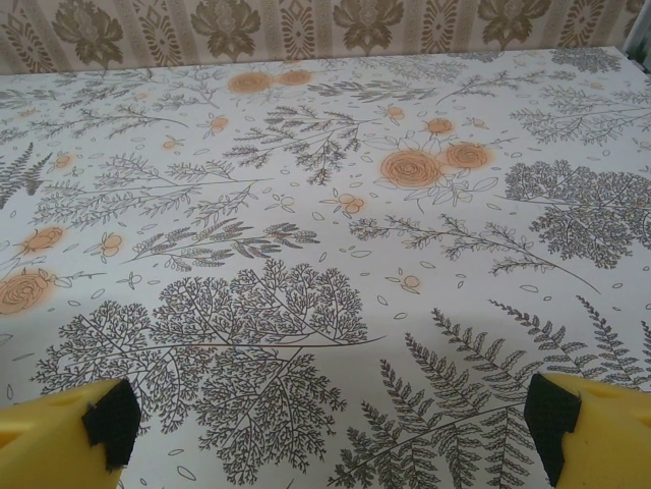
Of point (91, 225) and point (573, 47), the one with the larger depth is point (573, 47).
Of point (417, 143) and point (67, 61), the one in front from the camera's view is point (417, 143).
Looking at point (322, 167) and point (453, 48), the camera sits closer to point (322, 167).
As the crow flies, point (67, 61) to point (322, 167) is 34.3 centimetres.
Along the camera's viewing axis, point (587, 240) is 21.8 centimetres out.
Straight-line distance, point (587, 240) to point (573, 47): 29.4 centimetres.
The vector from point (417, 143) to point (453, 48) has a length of 19.2 centimetres.
